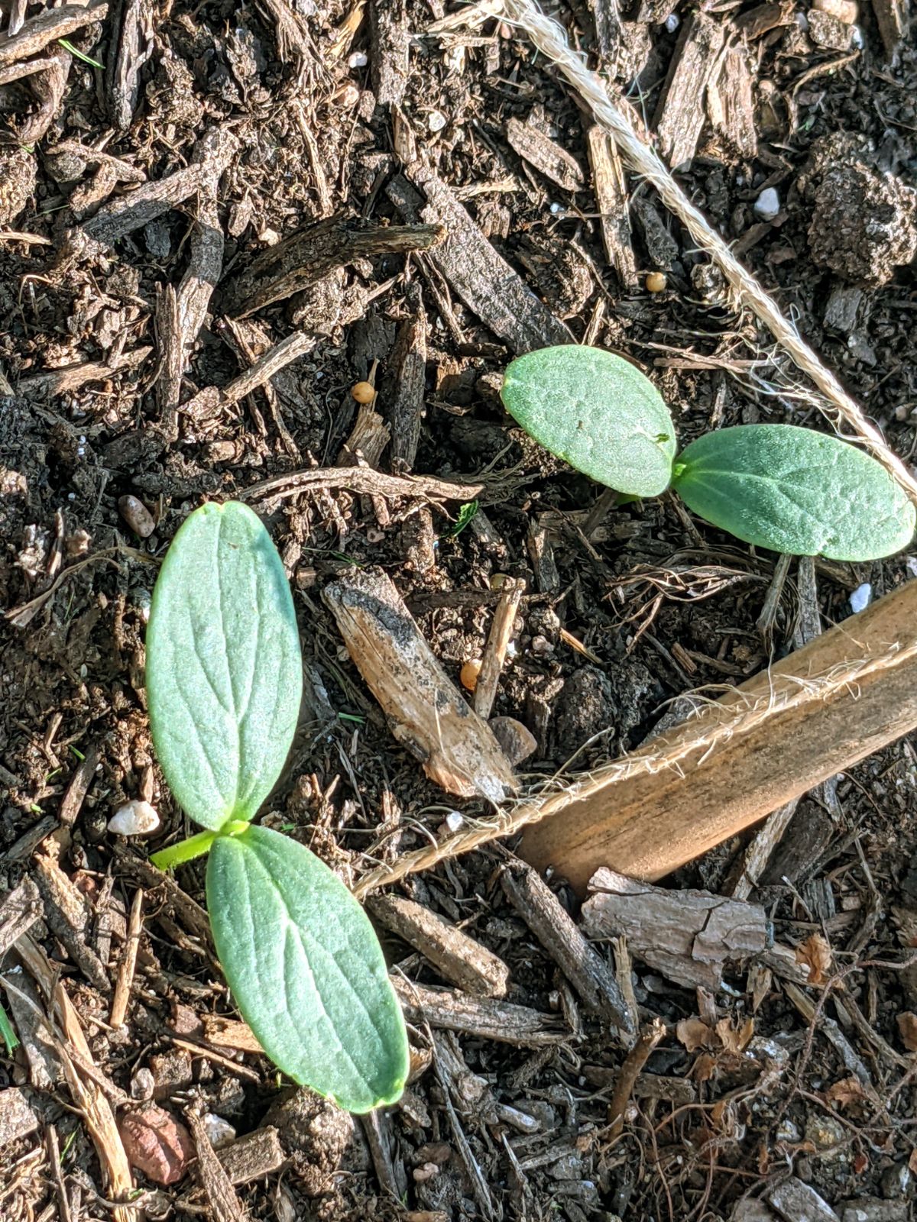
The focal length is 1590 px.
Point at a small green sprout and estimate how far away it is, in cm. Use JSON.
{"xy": [230, 781], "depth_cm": 16.3}
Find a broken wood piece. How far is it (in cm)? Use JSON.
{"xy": [189, 293], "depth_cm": 18.2}
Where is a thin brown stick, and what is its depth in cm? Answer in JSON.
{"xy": [361, 484], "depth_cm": 18.5}
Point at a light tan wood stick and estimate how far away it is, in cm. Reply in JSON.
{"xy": [127, 962], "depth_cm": 17.1}
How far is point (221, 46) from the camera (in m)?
0.18
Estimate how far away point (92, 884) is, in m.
0.17
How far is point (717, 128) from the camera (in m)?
0.20
